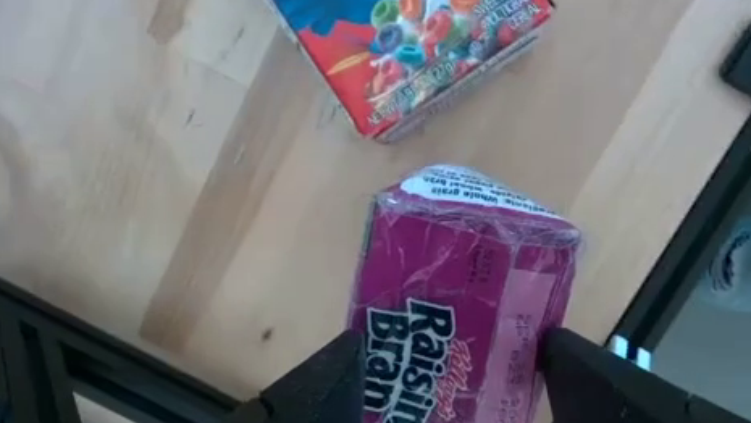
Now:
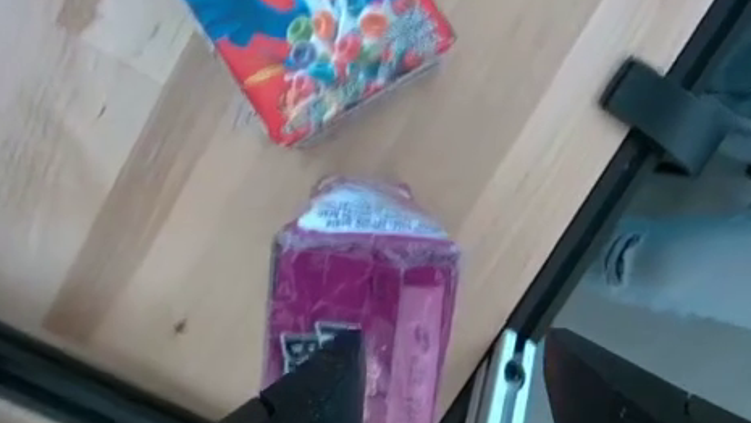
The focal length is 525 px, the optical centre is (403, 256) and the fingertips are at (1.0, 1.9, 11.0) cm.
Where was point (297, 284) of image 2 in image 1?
[393, 251]
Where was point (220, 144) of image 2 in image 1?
[304, 144]
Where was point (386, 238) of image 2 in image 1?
[498, 211]
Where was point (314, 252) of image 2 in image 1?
[415, 218]
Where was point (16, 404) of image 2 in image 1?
[115, 410]
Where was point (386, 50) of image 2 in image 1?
[479, 26]
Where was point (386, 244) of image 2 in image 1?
[497, 218]
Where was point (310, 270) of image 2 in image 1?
[409, 238]
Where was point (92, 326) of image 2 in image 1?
[185, 335]
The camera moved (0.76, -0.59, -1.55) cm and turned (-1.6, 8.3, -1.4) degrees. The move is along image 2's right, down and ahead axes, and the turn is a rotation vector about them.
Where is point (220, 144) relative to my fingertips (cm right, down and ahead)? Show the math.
Match in image 1: (304, 144)
Lens distortion: small
Corrected for the turn = (304, 144) rotated by (1.6, -8.3, 1.4) degrees = (225, 120)
Parallax in y = 120 - 144 = -24 px
Pixels from centre = 120 - 256 = -136 px
Depth = (focal length * move down - pixels from centre * move ahead) / parallax = (525 * (-0.59) - (-136) * (-1.55)) / (-24) = (-309.75 - 210.8) / (-24) = -520.55 / (-24) = 21.7 cm
Right of the camera = (x - centre x) * depth / focal length = (220 - 403) * 21.7 / 525 = -7.6 cm
Down from the camera = (y - centre y) * depth / focal length = (144 - 256) * 21.7 / 525 = -4.6 cm
From the fingertips = (right, down, depth) - fingertips = (-7.6, -4.6, 21.7) - (1.0, 1.9, 11.0) = (-8.6, -6.5, 10.7) cm
Between the fingers? no
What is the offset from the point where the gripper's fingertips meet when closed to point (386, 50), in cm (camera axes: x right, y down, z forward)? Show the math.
Match in image 1: (479, 26)
Lens distortion: small
Corrected for the turn = (479, 26) rotated by (1.6, -8.3, 1.4) degrees = (409, 12)
Parallax in y = 12 - 50 = -38 px
Pixels from centre = 12 - 256 = -244 px
Depth = (focal length * move down - pixels from centre * move ahead) / parallax = (525 * (-0.59) - (-244) * (-1.55)) / (-38) = (-309.75 - 378.2) / (-38) = -687.95 / (-38) = 18.1 cm
Right of the camera = (x - centre x) * depth / focal length = (386 - 403) * 18.1 / 525 = -0.6 cm
Down from the camera = (y - centre y) * depth / focal length = (50 - 256) * 18.1 / 525 = -7.1 cm
From the fingertips = (right, down, depth) - fingertips = (-0.6, -7.1, 18.1) - (1.0, 1.9, 11.0) = (-1.6, -9.0, 7.1) cm
Between the fingers? no
